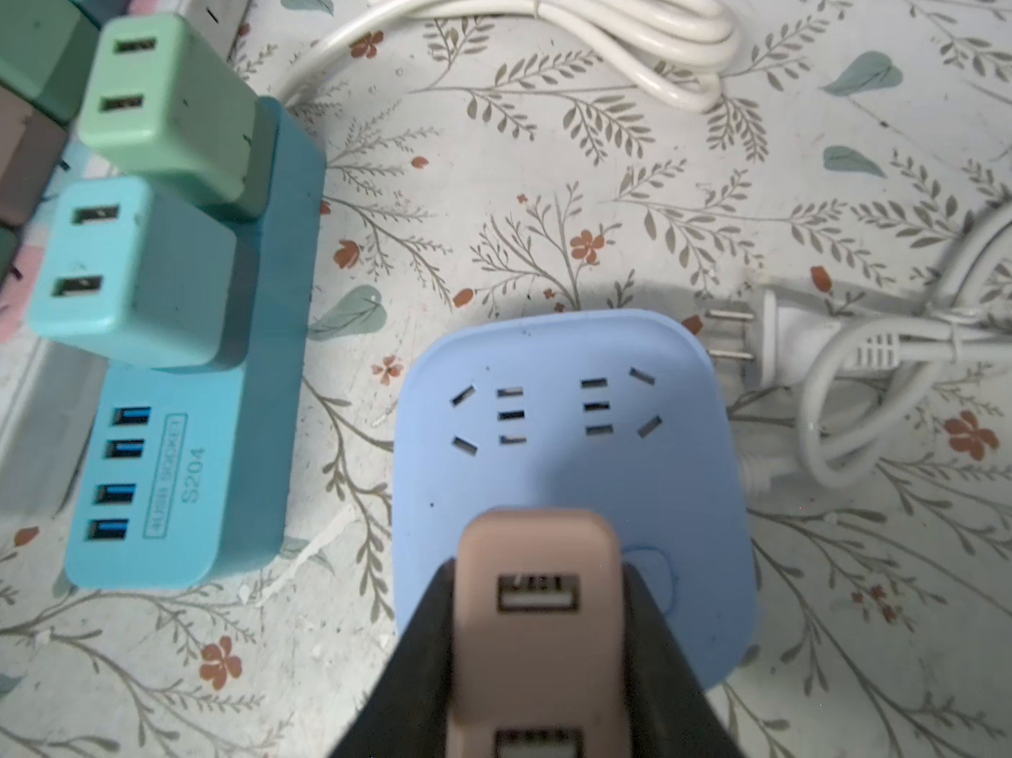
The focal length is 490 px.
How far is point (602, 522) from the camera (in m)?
0.078
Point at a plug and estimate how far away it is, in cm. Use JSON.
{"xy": [172, 121], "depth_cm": 13.2}
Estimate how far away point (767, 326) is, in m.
0.156
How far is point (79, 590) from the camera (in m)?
0.170
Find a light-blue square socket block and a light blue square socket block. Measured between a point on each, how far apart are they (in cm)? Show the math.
Light-blue square socket block: at (553, 410), depth ≈ 14.2 cm
Light blue square socket block: at (158, 253), depth ≈ 12.5 cm
Difference in the image plane ≈ 10.9 cm
Depth difference = 14.2 - 12.5 = 1.7 cm
Straight-line distance = √(difference in the image plane² + depth difference²) = √(10.9² + 1.7²) = 11.0 cm
